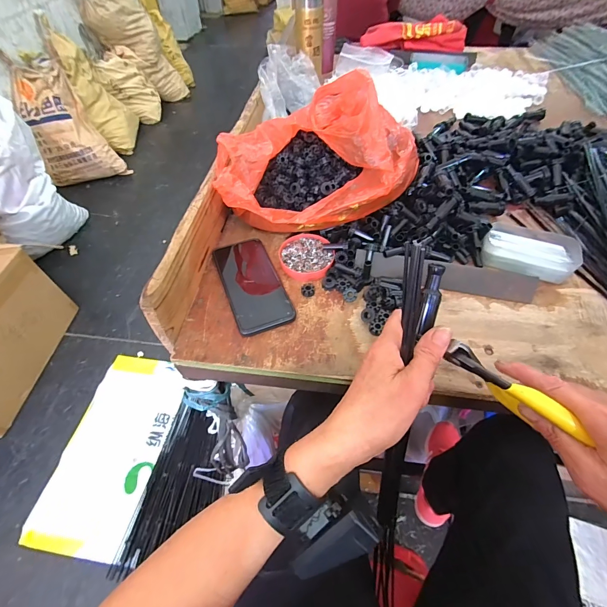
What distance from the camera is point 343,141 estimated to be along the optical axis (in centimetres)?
44.6

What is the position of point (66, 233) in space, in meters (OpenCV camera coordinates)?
(-1.195, -0.352, 1.624)

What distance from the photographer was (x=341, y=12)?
1.651m

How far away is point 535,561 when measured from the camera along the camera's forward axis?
36.5 cm

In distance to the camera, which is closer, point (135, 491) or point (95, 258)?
point (135, 491)

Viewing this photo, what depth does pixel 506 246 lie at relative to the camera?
0.465m

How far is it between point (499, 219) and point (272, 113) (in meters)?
0.505

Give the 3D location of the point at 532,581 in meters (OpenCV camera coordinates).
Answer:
(0.252, 0.305, 0.354)

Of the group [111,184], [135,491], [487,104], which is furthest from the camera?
[111,184]

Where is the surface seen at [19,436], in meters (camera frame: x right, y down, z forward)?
(-1.007, 0.471, 1.142)

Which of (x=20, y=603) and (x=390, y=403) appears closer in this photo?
(x=390, y=403)

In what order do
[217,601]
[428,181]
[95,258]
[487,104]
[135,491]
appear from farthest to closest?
[95,258] > [135,491] > [487,104] > [428,181] > [217,601]

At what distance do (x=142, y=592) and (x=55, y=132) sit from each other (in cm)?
228.4

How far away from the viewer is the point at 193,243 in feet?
1.388

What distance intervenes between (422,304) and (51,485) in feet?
4.318

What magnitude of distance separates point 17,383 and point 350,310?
129.7 centimetres

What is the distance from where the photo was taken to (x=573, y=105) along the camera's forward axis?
2.657ft

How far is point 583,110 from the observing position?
0.797 m

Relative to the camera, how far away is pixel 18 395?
1.137 m

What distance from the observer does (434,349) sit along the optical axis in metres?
0.252

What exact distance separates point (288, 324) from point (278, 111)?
1.725 feet

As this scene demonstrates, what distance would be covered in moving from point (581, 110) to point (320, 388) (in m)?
0.974
